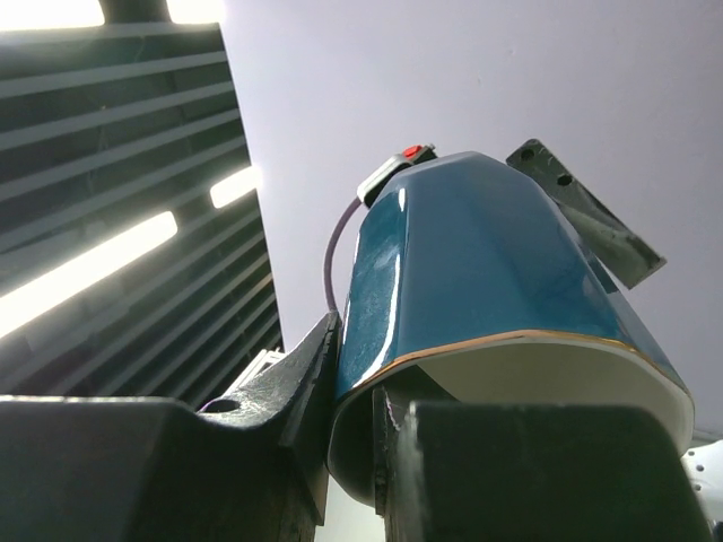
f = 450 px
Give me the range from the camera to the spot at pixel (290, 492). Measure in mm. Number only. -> 69
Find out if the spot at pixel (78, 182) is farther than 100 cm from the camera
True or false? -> true
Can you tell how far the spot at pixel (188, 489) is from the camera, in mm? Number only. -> 40
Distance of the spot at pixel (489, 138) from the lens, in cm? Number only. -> 61.5
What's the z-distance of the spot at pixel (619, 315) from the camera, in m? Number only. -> 0.109
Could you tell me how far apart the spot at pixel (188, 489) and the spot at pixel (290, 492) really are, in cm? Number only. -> 3.3
